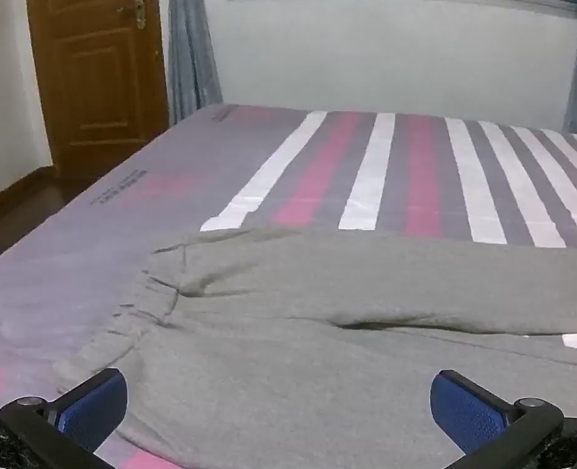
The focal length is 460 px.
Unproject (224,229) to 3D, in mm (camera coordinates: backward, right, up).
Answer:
(-691, -95, 7)

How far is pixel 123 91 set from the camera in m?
2.23

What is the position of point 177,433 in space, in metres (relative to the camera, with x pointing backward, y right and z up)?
(-0.372, -0.098, -0.174)

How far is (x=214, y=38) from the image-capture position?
2039 mm

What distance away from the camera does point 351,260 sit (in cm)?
62.8

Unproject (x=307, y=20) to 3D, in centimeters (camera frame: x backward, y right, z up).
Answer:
(-193.0, 8.7, 97.0)

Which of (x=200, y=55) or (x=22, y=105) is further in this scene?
(x=22, y=105)

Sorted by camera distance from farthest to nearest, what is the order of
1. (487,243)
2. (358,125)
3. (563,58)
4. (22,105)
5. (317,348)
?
(22,105)
(563,58)
(358,125)
(487,243)
(317,348)

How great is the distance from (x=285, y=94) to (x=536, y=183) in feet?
4.73

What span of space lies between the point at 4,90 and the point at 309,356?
2.47 metres

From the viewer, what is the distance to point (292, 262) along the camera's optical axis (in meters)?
0.62

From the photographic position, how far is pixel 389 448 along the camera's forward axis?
35.4 centimetres

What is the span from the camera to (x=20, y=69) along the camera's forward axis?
2.20 metres

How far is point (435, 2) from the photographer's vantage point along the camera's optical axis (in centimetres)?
178.6

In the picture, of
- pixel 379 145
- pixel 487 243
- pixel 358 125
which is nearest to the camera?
pixel 487 243

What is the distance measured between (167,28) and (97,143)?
0.79 meters

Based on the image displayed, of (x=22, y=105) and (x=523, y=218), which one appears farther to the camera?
(x=22, y=105)

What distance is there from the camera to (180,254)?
649mm

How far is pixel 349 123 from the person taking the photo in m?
1.27

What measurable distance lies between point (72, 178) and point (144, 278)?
221.8 centimetres

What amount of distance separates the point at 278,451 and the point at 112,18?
229.6 cm

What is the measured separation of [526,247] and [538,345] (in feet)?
0.76

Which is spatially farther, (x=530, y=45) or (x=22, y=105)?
(x=22, y=105)
